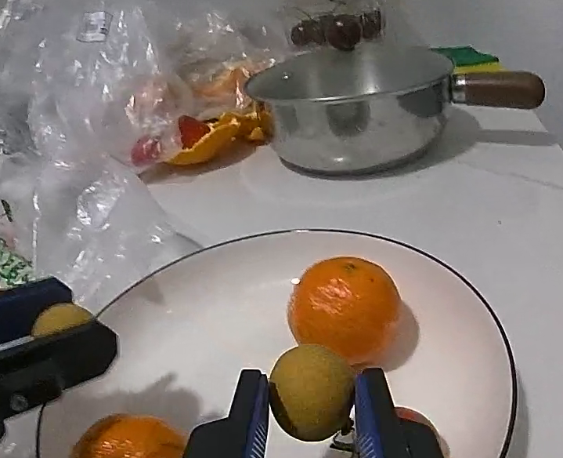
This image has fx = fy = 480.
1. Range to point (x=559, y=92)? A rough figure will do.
roughly 22 in
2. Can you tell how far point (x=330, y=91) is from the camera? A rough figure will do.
roughly 15 in
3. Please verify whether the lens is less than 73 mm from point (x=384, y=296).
no
